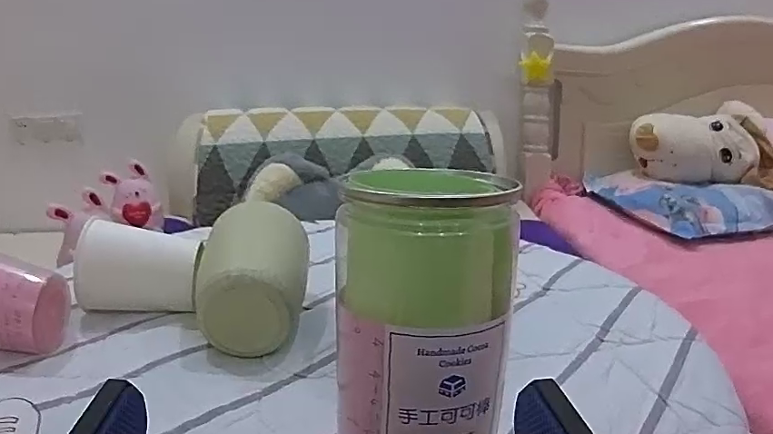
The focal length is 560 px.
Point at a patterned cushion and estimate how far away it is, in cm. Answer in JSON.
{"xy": [340, 148], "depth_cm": 119.1}
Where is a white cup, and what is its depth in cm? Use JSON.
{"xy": [135, 266], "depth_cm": 37.4}
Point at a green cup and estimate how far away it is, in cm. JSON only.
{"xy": [251, 290], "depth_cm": 32.4}
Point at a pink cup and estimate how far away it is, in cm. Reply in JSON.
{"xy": [10, 300], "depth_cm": 31.0}
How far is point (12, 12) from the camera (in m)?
1.292
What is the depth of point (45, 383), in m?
0.295
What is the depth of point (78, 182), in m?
1.435
